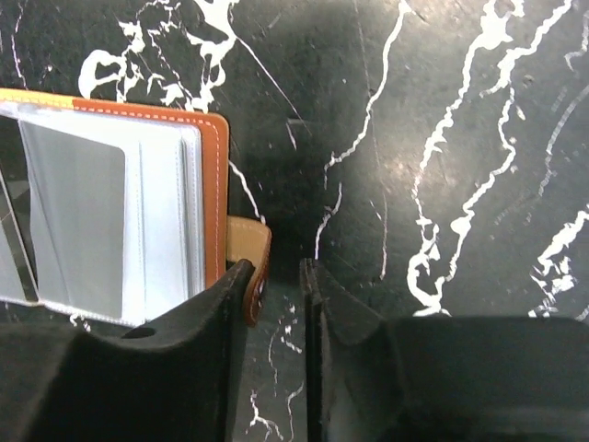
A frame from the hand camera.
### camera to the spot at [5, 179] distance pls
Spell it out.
Fourteen centimetres

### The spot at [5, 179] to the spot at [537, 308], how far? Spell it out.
Twenty-three centimetres

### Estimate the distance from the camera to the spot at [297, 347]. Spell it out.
Eighteen centimetres

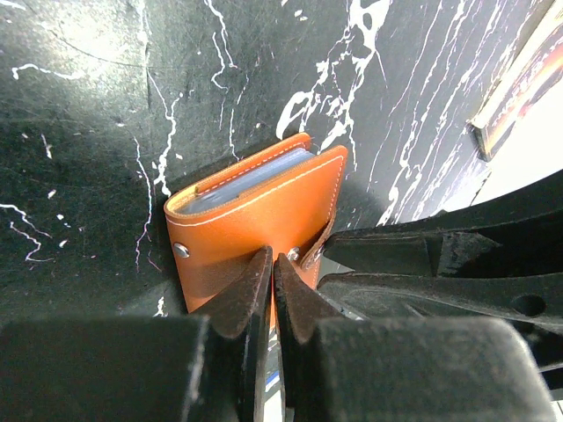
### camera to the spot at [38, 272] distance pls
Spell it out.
Nine centimetres

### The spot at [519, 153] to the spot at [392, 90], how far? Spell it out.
Fifty-four centimetres

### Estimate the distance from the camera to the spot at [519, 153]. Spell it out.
Fifty-nine centimetres

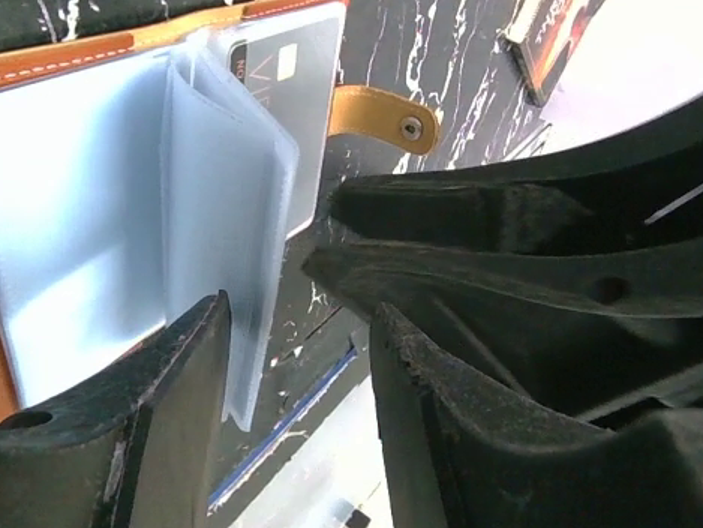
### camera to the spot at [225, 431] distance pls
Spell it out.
Thirty-one centimetres

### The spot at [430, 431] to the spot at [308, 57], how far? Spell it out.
Fifteen centimetres

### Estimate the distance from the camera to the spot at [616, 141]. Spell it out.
Seventeen centimetres

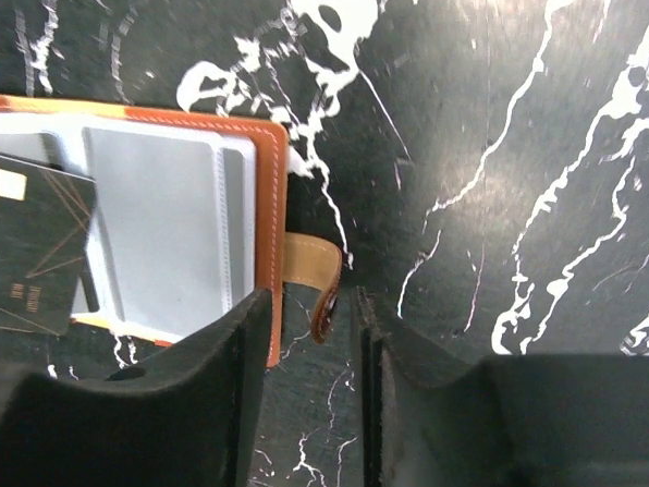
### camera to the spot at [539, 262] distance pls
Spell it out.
Sixteen centimetres

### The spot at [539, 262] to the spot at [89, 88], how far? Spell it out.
Seventeen centimetres

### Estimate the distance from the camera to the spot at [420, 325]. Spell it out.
Eighteen centimetres

